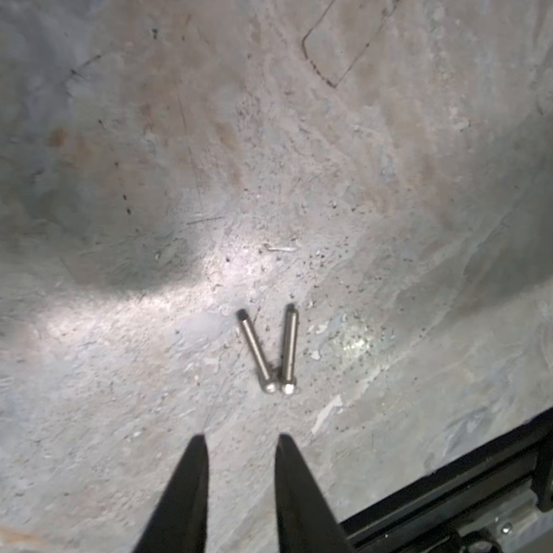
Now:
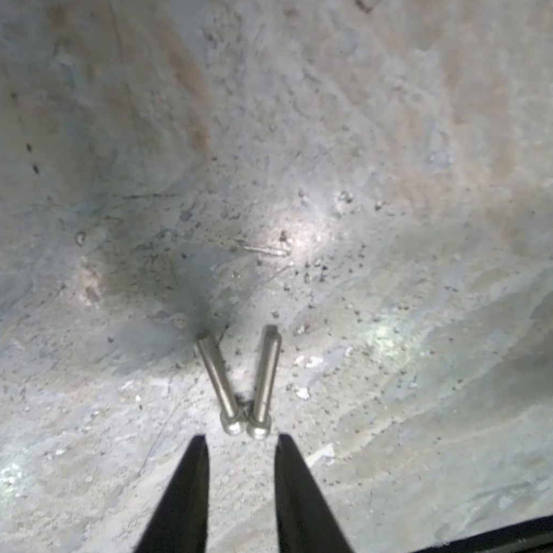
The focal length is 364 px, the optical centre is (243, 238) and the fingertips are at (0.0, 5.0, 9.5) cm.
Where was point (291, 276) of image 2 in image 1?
[301, 265]
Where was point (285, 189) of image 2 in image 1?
[293, 204]
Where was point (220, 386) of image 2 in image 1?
[258, 355]
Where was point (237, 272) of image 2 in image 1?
[264, 267]
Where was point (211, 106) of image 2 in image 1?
[243, 155]
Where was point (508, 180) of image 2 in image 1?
[433, 180]
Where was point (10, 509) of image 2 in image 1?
[95, 494]
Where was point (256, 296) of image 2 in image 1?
[278, 283]
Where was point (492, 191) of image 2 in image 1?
[424, 188]
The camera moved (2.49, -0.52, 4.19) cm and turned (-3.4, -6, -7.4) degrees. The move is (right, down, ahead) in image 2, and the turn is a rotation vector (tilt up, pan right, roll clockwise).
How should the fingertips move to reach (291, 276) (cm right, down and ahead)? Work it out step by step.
In image 1: (301, 265)
Lens distortion: small
Without the rotation = (301, 265) rotated by (3.4, 6, 7.4) degrees = (338, 254)
Shift in x = 338 - 291 = 47 px
Pixels from centre = 338 - 243 = 95 px
Depth = (focal length * move right - pixels from centre * move ahead) / shift = (364 * 2.49 - 95 * 4.19) / 47 = (906.36 - 398.05) / 47 = 508.31 / 47 = 10.8 cm
Right of the camera = (x - centre x) * depth / focal length = (291 - 243) * 10.8 / 364 = 1.4 cm
Down from the camera = (y - centre y) * depth / focal length = (276 - 238) * 10.8 / 364 = 1.1 cm
From the fingertips = (right, down, depth) - fingertips = (1.4, 1.1, 10.8) - (0.0, 5.0, 9.5) = (1.4, -3.9, 1.3) cm
Between the fingers? no
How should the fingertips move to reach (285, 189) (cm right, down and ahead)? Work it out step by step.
In image 1: (293, 204)
Lens distortion: small
Without the rotation = (293, 204) rotated by (3.4, 6, 7.4) degrees = (338, 191)
Shift in x = 338 - 285 = 53 px
Pixels from centre = 338 - 243 = 95 px
Depth = (focal length * move right - pixels from centre * move ahead) / shift = (364 * 2.49 - 95 * 4.19) / 53 = (906.36 - 398.05) / 53 = 508.31 / 53 = 9.6 cm
Right of the camera = (x - centre x) * depth / focal length = (285 - 243) * 9.6 / 364 = 1.1 cm
Down from the camera = (y - centre y) * depth / focal length = (189 - 238) * 9.6 / 364 = -1.3 cm
From the fingertips = (right, down, depth) - fingertips = (1.1, -1.3, 9.6) - (0.0, 5.0, 9.5) = (1.1, -6.3, 0.1) cm
Between the fingers? no
